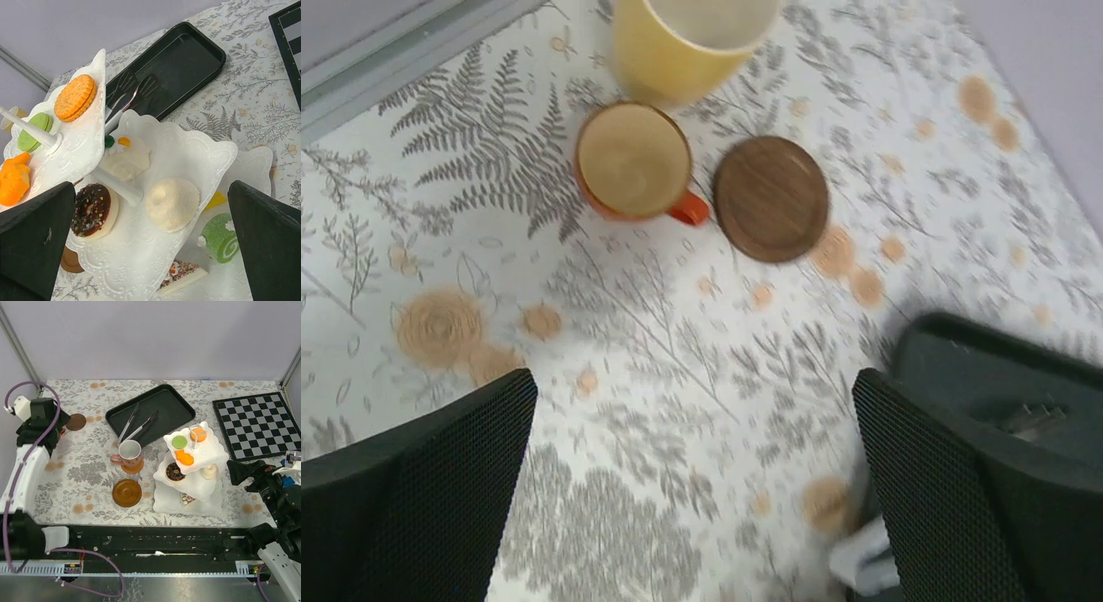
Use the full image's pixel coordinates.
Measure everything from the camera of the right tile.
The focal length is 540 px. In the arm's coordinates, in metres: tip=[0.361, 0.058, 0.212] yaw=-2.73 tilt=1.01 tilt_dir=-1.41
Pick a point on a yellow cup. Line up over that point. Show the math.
Yellow cup: pixel (691, 38)
Spot straight below the gripper: (583, 364)
Error right in the image ≈ 0.032 m
Error up in the image ≈ 0.161 m
Image right, in the arm's axes = (cos(yaw), sin(yaw)) = (cos(-2.73), sin(-2.73)) = (-0.916, -0.400)
Image up, in the arm's axes = (-sin(yaw), cos(yaw)) = (0.400, -0.916)
Move = error right · image right + error up · image up = 0.032 · (-0.916, -0.400) + 0.161 · (0.400, -0.916) = (0.035, -0.160) m
Target = tip + move = (0.361, 0.058) + (0.035, -0.160) = (0.396, -0.102) m
Length of the move = √(0.035² + (-0.160)²) = 0.164 m
Lined up before moving (within 0.02 m)? 0.164 ≥ 0.02, so no
